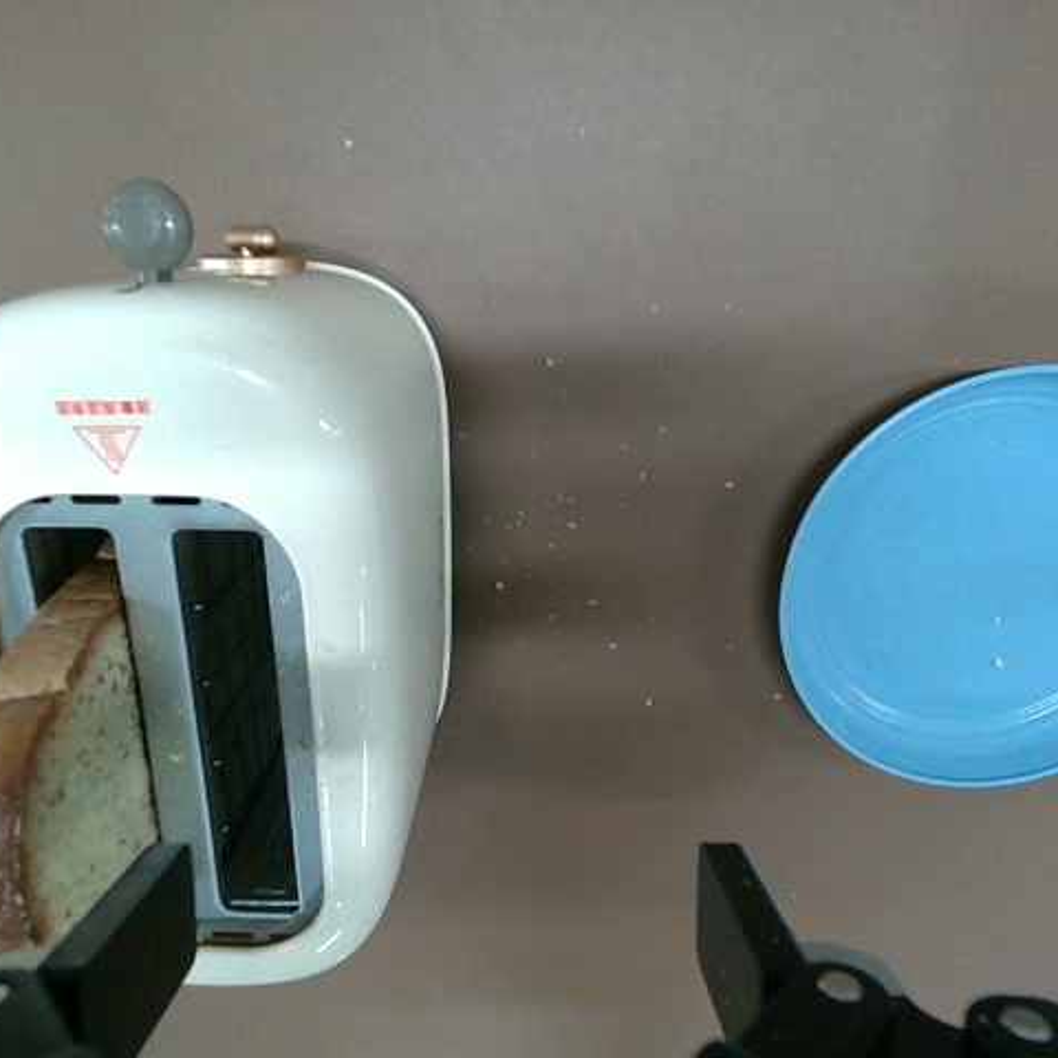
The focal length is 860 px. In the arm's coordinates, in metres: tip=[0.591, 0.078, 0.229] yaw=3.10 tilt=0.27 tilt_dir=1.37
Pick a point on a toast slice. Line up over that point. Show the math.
Toast slice: at (40, 783)
Going straight down, the gripper lands at: (502, 491)
Error right in the image ≈ -0.097 m
Error up in the image ≈ -0.004 m
Image right, in the arm's axes = (cos(yaw), sin(yaw)) = (cos(3.10), sin(3.10)) = (-0.999, 0.042)
Image up, in the arm's axes = (-sin(yaw), cos(yaw)) = (-0.042, -0.999)
Move = error right · image right + error up · image up = -0.097 · (-0.999, 0.042) + (-0.004) · (-0.042, -0.999) = (0.097, 0.000) m
Goal = tip + move = (0.591, 0.078) + (0.097, 0.000) = (0.688, 0.078) m
Length of the move = √(0.097² + 0.000²) = 0.097 m
Lined up already (within 0.02 m)? 0.097 ≥ 0.02, so no
